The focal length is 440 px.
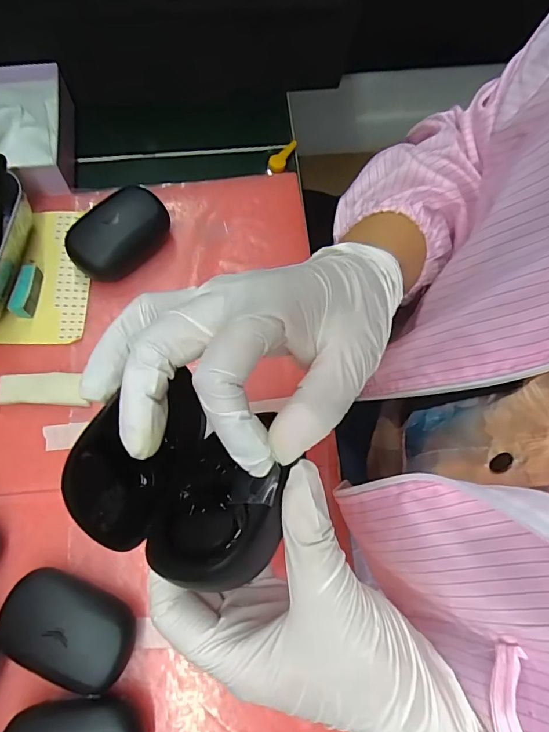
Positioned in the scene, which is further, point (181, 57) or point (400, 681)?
point (181, 57)

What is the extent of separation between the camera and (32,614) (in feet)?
0.826

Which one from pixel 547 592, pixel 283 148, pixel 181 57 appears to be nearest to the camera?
pixel 547 592

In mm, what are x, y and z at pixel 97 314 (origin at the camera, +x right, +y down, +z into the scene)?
(-148, -42, 357)

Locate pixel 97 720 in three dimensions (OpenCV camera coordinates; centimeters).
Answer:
(-10.6, 21.3, 24.3)

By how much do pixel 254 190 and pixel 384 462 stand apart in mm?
260

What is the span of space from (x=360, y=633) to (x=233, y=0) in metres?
0.425

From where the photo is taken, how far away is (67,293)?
35.6 cm

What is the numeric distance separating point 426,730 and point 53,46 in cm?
51.6

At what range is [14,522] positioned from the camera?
11.77 inches

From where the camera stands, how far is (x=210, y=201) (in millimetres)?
397

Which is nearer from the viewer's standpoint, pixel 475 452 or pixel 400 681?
pixel 400 681

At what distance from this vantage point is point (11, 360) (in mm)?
335

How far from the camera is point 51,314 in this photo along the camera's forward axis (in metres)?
0.349

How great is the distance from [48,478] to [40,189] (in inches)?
9.83

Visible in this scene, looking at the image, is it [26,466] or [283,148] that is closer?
[26,466]

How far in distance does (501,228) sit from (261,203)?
22.1 centimetres

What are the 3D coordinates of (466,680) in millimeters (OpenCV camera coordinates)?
(80, 133, 184)

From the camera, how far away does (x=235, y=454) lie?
169 mm

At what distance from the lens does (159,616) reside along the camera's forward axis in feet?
0.560

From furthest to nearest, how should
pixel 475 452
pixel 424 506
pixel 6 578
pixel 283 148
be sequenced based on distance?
1. pixel 283 148
2. pixel 6 578
3. pixel 475 452
4. pixel 424 506

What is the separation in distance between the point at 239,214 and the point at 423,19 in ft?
2.042

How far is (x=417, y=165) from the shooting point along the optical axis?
283 millimetres
